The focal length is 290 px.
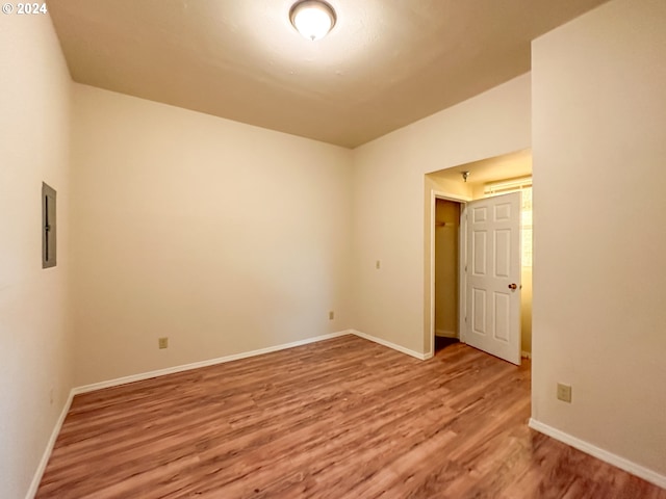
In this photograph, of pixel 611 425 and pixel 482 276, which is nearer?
pixel 611 425

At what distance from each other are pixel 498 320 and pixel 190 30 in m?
4.14

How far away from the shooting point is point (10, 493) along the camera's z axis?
50.6 inches

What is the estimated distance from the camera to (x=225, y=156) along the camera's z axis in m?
3.40

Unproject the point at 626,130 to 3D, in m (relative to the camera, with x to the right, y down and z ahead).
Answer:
(1.75, -0.71, 1.74)

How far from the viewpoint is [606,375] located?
183cm

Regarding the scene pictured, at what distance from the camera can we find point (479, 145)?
288 centimetres

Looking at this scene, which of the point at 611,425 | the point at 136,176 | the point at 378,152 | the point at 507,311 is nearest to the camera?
the point at 611,425

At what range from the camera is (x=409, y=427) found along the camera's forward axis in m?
2.17

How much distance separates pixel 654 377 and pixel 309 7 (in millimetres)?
2948

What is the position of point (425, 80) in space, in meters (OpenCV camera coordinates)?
(0.83, -1.52, 2.61)

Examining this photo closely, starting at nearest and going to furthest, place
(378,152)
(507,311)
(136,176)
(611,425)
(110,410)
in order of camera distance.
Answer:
(611,425)
(110,410)
(136,176)
(507,311)
(378,152)

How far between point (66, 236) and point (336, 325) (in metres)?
3.26

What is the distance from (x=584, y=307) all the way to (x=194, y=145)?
3.75 meters

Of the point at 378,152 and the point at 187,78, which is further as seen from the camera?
the point at 378,152

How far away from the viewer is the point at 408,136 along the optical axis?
362cm

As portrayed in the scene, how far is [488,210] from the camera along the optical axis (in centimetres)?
373

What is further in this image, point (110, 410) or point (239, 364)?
point (239, 364)

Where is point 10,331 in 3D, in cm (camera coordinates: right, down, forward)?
(-146, 37, 132)

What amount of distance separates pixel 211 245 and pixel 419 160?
2637mm

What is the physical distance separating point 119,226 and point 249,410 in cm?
212

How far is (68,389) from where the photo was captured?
2455 mm

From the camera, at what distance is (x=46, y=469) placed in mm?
1747
